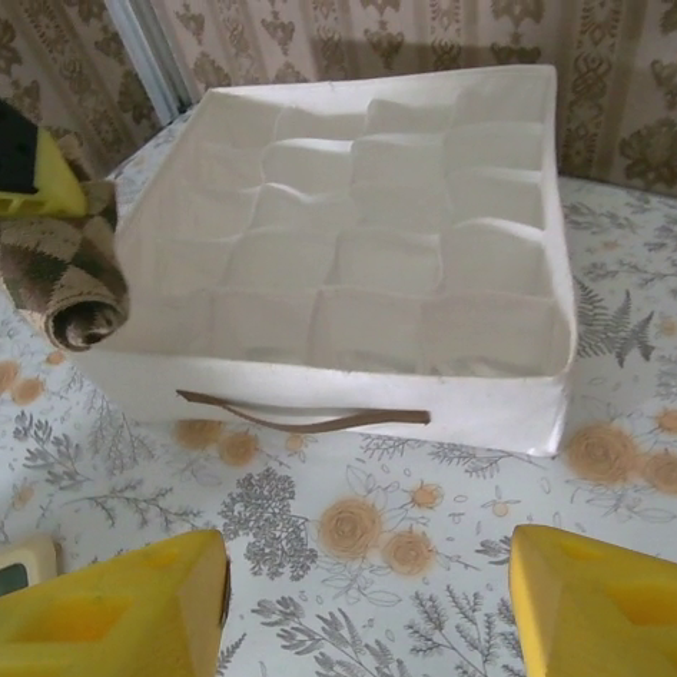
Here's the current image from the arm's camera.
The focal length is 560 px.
Q: With pixel x increasing to the right, is the white divider box at column 501, row 401's x-coordinate minus the image centre's x negative or positive?
A: positive
Q: From the camera's view, which way should the gripper move to reach the rolled argyle sock at column 65, row 279: right or left?
A: left
